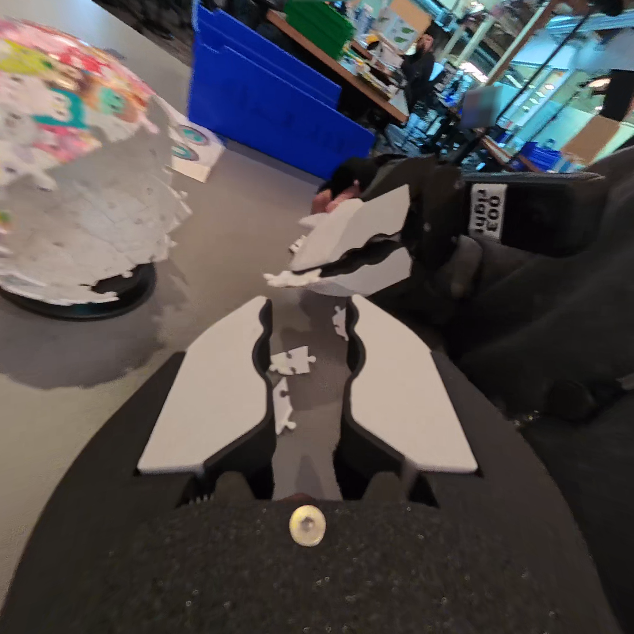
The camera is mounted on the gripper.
In this picture, how far from the camera is the surface at (75,203)? (Unit: millimeters) A rough figure will do. Answer: 131
Give me the range from the camera to the grey table @ (56,406). (Unit: millimeters) A rough figure will do. Answer: 153
Depth to the surface at (367,365), please. (Unit: millimeters) A rough figure will do. Answer: 87
Give the range difference of the surface at (200,210) relative to the puzzle ball @ (56,152). (Unit: millimeters) A rough figure will do. Answer: 200
Say whether the surface at (488,138) sits closer to the lens than the surface at (633,46) does. Answer: yes
